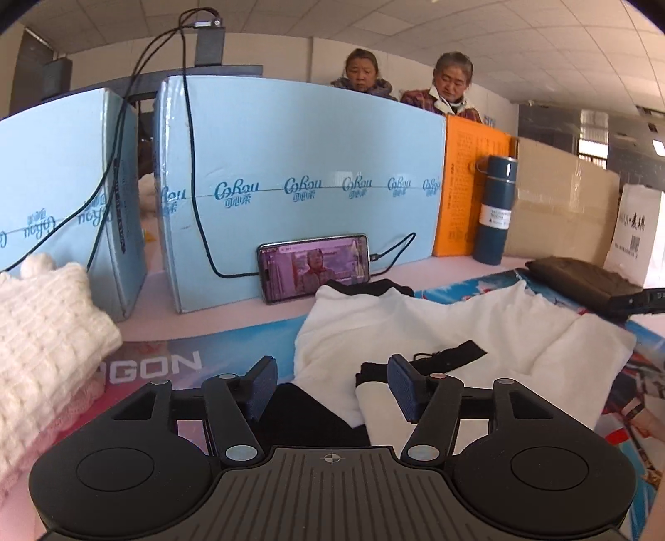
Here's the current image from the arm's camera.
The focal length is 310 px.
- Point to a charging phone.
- (316, 266)
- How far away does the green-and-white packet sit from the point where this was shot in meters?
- I can't spot any green-and-white packet.
